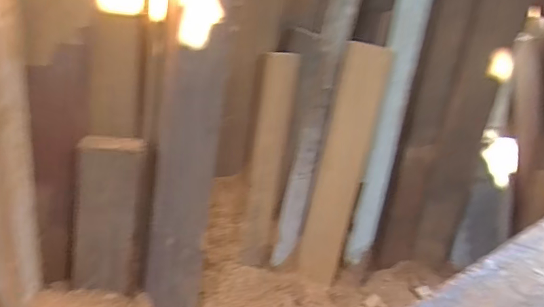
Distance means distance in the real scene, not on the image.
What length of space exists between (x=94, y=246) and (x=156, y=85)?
0.370m

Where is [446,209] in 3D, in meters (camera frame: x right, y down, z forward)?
(0.521, 0.167, 1.392)

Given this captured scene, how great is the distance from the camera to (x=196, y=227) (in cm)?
104.9

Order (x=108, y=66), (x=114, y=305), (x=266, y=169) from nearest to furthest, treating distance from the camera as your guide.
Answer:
1. (x=108, y=66)
2. (x=114, y=305)
3. (x=266, y=169)

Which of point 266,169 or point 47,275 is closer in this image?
point 47,275

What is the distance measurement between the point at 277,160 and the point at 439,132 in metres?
0.472

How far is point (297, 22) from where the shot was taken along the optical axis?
3.715 ft

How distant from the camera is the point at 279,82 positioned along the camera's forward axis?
111.4cm

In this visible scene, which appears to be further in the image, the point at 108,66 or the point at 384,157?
the point at 384,157

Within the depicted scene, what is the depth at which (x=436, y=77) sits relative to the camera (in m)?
1.262

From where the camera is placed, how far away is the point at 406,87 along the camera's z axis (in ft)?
3.786

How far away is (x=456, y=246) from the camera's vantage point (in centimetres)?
143.7

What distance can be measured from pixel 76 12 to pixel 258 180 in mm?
571

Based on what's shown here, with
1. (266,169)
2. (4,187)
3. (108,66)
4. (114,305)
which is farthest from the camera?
(266,169)

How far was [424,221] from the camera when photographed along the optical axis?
1409 millimetres

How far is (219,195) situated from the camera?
3.860 ft

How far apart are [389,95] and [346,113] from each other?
0.118 meters

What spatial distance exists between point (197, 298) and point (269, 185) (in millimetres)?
335

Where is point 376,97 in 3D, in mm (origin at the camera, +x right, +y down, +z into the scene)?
(266, -142, 1185)

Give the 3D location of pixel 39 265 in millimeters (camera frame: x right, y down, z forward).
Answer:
(-485, 234, 973)

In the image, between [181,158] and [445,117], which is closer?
[181,158]

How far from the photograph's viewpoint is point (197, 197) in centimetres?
102.7

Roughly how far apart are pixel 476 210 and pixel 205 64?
36.62 inches
